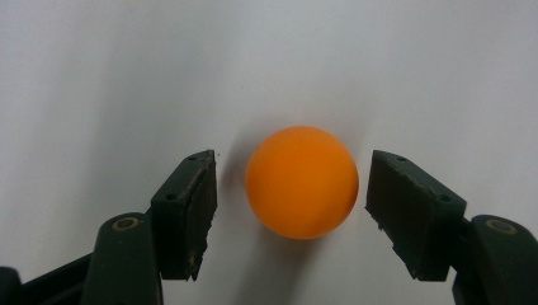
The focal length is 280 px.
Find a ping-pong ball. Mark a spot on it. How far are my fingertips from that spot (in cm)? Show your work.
Where the fingertips would meet: at (292, 170), depth ≈ 11.4 cm
Ping-pong ball: at (302, 183), depth ≈ 8.8 cm
Forward = object depth − fingertip depth = 8.8 − 11.4 = -2.6 cm
Right of the fingertips ≈ 0.1 cm
Down from the fingertips ≈ 0.2 cm
Straight-line distance = √(forward² + right² + down²) = √((-2.6)² + 0.1² + 0.2²) = 2.6 cm
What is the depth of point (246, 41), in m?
0.125
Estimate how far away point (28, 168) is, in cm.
12.7
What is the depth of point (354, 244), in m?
0.127
